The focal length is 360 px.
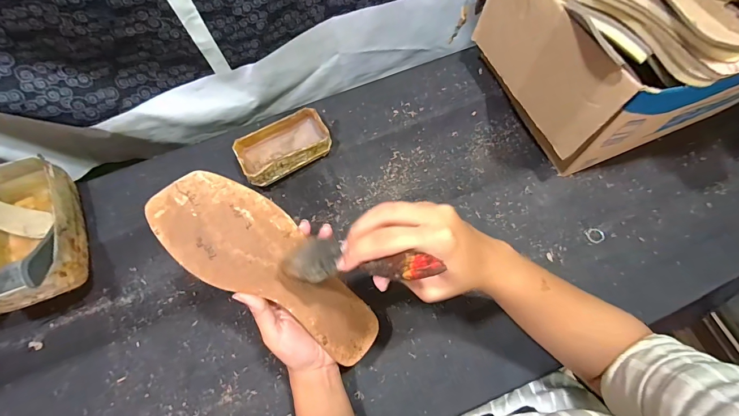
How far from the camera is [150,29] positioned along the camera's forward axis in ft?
1.743

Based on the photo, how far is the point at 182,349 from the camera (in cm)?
43.4

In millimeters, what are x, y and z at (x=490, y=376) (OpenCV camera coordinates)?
(138, 192, 407)

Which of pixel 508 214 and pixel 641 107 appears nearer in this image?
pixel 641 107

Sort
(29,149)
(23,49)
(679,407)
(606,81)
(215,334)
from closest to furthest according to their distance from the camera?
(679,407), (606,81), (215,334), (23,49), (29,149)

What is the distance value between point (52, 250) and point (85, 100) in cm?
28.7

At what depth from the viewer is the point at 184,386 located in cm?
42.0

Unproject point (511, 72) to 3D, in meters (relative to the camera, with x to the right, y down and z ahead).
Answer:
(0.185, -0.176, 0.464)

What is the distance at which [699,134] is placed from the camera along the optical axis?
502mm

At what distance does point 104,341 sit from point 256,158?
0.299 meters

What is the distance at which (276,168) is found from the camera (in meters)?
0.481

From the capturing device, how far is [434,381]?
41.0 centimetres

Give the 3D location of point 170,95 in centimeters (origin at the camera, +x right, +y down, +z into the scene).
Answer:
(-35.9, -20.2, 64.3)

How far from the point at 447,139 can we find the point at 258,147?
28.5 cm

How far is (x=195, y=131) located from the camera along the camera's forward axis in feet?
2.373

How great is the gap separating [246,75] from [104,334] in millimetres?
476

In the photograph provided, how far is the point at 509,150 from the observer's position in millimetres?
549

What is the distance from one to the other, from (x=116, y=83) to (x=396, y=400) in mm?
640

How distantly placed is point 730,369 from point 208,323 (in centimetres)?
50.2

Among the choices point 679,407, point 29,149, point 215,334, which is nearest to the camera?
point 679,407

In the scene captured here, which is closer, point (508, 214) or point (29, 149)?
point (508, 214)

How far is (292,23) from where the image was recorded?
63.5 cm

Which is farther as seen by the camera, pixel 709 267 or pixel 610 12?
pixel 709 267
